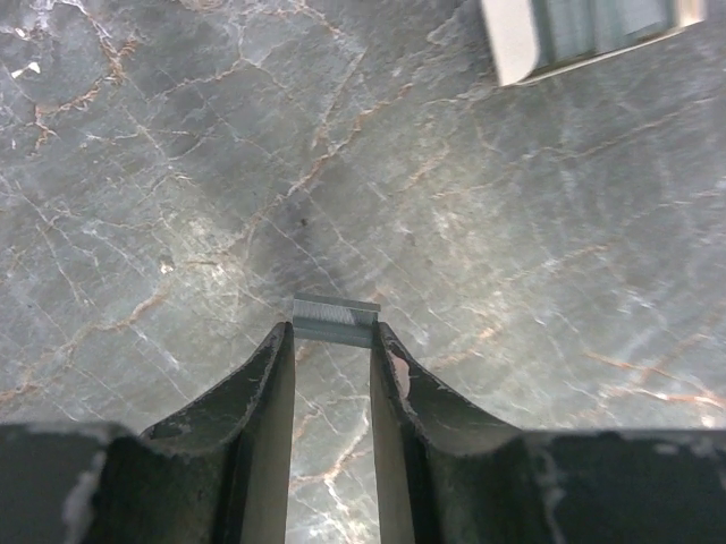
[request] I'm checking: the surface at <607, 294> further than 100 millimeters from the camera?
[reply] yes
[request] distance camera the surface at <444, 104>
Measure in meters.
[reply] 0.165 meters
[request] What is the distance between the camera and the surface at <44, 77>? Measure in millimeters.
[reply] 149 millimeters
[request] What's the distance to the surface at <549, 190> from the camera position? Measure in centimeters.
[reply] 17.6 centimeters
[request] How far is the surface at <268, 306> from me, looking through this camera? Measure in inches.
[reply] 6.9 inches
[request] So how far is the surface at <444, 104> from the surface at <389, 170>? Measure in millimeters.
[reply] 28 millimeters
